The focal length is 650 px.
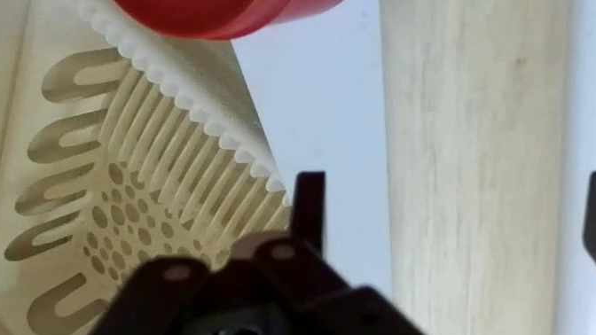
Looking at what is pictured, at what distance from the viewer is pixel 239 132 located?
17.22 inches

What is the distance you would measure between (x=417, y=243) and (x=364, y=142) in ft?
0.27

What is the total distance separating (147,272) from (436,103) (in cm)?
10.3

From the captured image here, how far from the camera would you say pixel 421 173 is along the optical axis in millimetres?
197

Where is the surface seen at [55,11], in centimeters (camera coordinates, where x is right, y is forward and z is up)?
(-19.4, 53.0, 12.6)

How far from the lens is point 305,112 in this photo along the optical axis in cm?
29.6

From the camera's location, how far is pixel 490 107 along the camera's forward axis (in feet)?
0.60

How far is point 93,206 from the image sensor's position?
0.78 m

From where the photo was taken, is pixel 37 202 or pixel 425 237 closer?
pixel 425 237

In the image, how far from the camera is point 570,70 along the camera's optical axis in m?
0.21

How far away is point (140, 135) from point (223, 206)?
0.11 metres

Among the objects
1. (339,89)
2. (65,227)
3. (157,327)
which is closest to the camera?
(157,327)

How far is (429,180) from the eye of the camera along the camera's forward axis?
0.645 ft

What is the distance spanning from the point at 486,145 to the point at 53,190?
61.7 centimetres

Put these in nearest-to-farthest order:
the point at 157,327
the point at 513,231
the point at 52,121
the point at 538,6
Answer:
the point at 157,327, the point at 538,6, the point at 513,231, the point at 52,121

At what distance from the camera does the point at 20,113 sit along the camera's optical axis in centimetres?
60.4

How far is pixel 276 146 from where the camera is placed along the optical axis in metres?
0.32

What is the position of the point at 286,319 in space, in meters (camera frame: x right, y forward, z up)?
(-0.002, 0.109, -0.025)

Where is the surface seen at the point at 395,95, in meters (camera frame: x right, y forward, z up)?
(0.030, 0.195, 0.022)

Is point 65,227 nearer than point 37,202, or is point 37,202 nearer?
point 37,202

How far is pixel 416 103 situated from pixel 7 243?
658 mm

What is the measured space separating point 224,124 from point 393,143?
25.5 cm

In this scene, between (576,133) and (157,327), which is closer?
(157,327)
